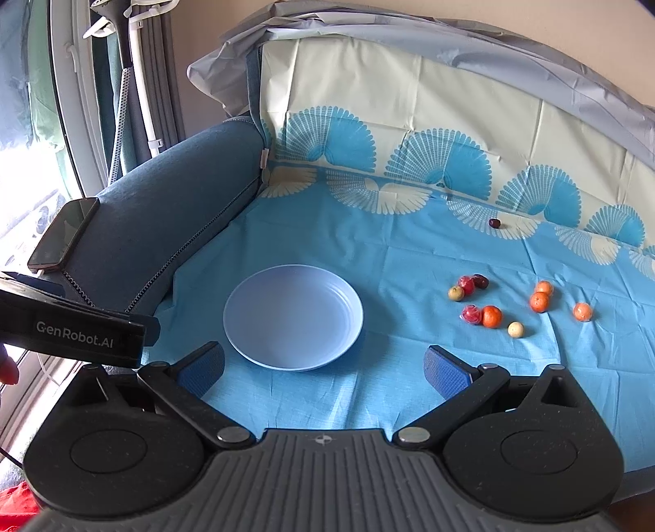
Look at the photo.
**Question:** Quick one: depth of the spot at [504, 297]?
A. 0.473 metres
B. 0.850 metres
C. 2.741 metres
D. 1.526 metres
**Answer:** A.

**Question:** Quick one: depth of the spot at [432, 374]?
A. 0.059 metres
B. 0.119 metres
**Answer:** B.

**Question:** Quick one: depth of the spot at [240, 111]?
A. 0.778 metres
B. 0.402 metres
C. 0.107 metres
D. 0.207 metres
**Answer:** A.

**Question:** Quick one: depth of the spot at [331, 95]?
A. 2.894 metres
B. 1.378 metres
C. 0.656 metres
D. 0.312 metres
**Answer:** C.

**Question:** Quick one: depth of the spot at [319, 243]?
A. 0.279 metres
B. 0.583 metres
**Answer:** B.

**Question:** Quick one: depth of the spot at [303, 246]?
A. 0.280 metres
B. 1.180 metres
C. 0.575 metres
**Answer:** C.

